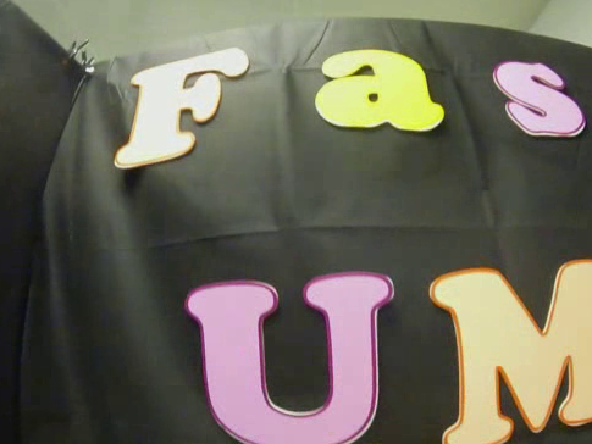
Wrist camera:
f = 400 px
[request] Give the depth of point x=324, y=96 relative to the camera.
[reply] 0.696 m
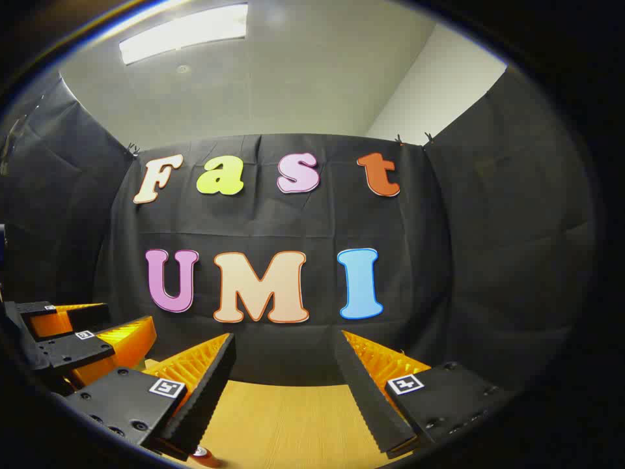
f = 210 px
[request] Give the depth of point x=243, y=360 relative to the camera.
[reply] 0.641 m
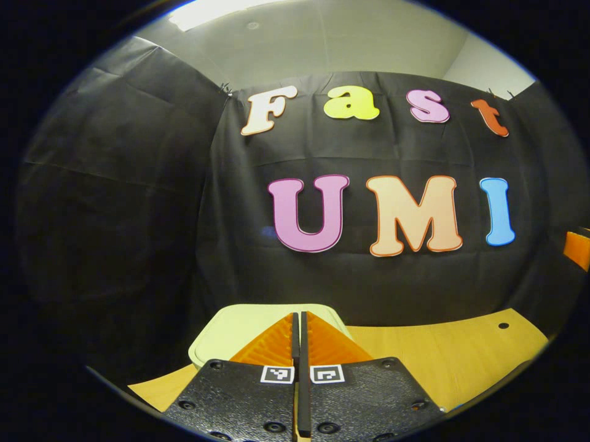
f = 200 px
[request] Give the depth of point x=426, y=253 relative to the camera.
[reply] 0.547 m
